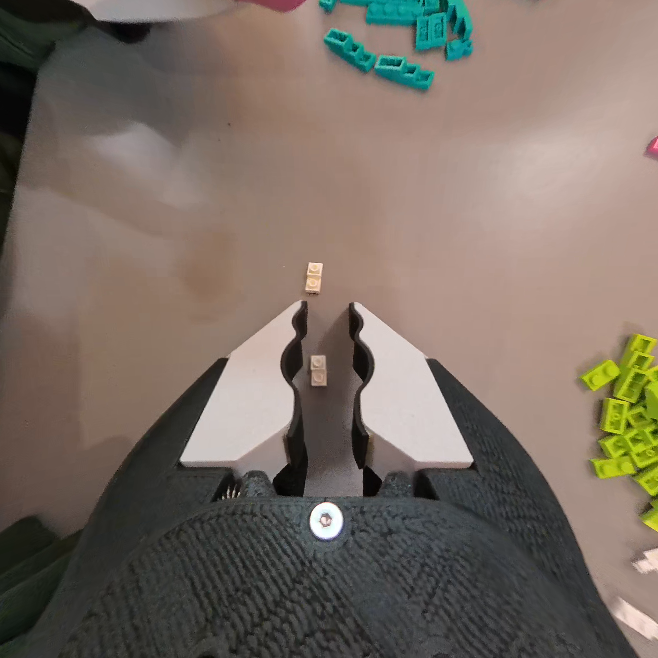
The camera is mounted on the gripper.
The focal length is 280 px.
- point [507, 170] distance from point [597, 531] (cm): 19
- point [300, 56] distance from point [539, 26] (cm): 13
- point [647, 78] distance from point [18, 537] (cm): 43
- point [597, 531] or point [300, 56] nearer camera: point [597, 531]
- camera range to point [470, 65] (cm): 16
